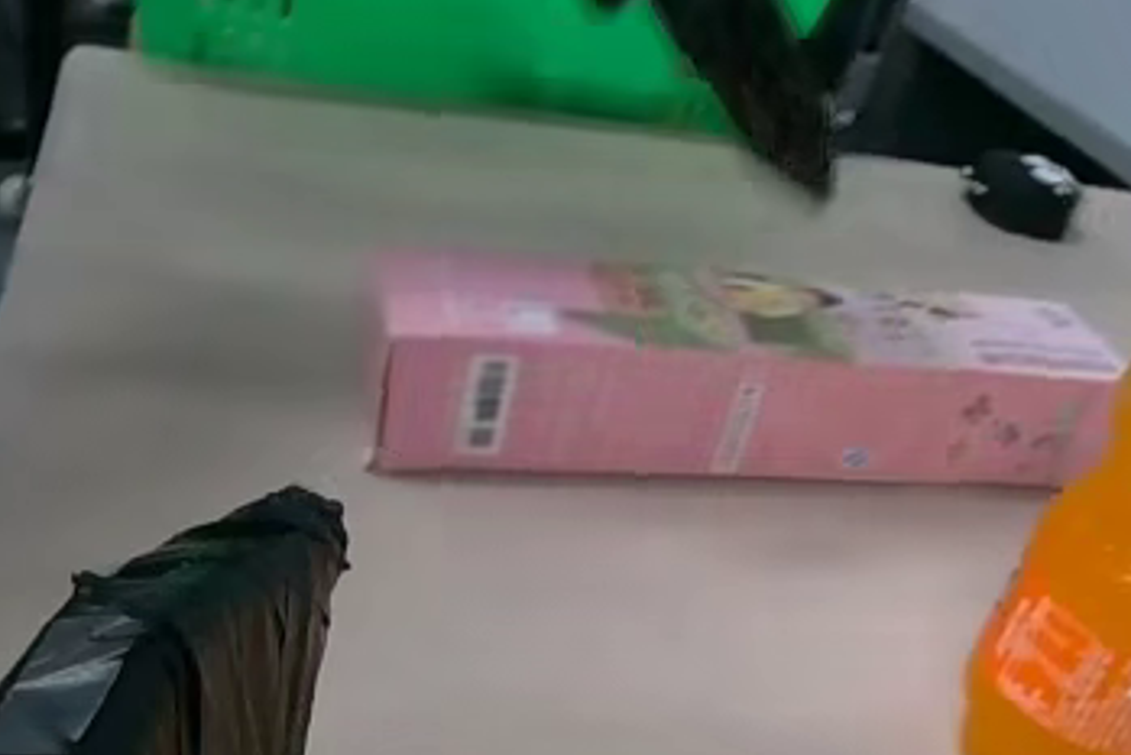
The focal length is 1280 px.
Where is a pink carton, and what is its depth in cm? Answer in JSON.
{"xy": [523, 367], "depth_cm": 38.1}
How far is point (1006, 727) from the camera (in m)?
0.321
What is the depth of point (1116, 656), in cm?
29.7
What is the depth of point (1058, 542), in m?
0.309
